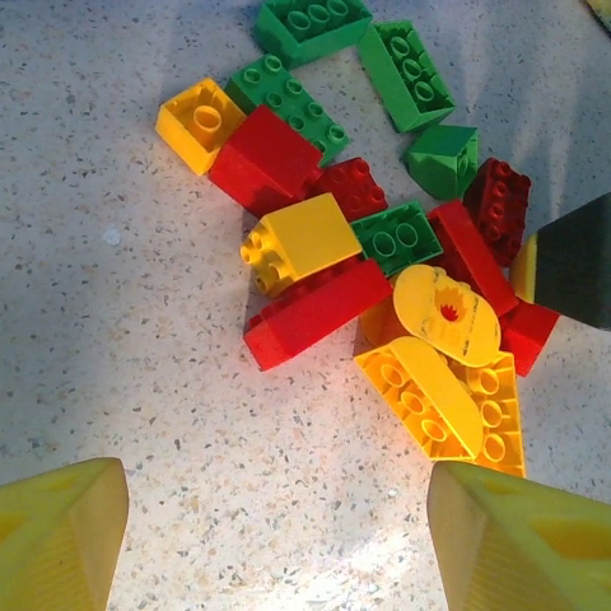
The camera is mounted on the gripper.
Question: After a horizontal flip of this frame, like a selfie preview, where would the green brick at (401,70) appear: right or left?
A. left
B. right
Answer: A. left

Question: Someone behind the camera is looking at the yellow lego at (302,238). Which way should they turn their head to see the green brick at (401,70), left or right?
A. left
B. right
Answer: B. right

